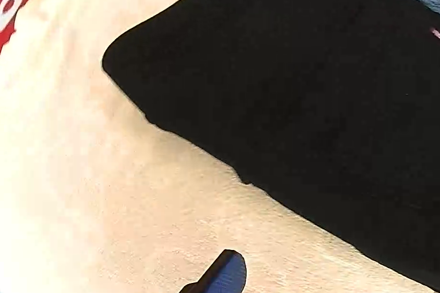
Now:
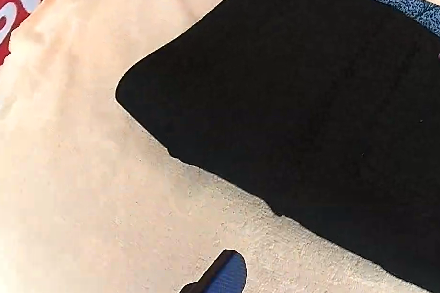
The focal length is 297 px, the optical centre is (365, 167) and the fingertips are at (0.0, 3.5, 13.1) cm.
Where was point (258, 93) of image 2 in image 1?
[236, 64]
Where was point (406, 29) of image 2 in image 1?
[397, 3]
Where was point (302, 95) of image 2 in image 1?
[281, 67]
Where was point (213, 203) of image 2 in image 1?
[189, 172]
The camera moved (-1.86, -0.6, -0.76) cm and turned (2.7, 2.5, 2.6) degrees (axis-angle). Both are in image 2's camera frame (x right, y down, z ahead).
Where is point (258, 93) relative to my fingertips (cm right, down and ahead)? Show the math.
Same point in image 1: (236, 64)
Lens distortion: too large to triangulate
Depth: about 14.8 cm
Right of the camera: about -5.8 cm
Down from the camera: about -3.9 cm
Offset = (right, down, depth) - fingertips = (-5.8, -3.9, 14.8) - (0.0, 3.5, 13.1) = (-5.8, -7.4, 1.7) cm
Between the fingers? no
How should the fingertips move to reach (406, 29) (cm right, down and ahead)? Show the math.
Same point in image 1: (397, 3)
Lens distortion: large, but it mostly cancels out here
Corrected for the turn = (397, 3) rotated by (-2.7, -2.5, -2.6) degrees = (376, 20)
Disparity in x = 376 - 406 = -30 px
Pixels from centre = 376 - 365 = 11 px
Depth = (focal length * move right - pixels from centre * move ahead) / disparity = (297 * (-1.86) - 11 * (-0.76)) / (-30) = (-552.42 - (-8.36)) / (-30) = -544.06 / (-30) = 18.1 cm
Right of the camera: about 2.7 cm
Down from the camera: about -9.1 cm
Offset = (right, down, depth) - fingertips = (2.7, -9.1, 18.1) - (0.0, 3.5, 13.1) = (2.7, -12.6, 5.0) cm
Between the fingers? no
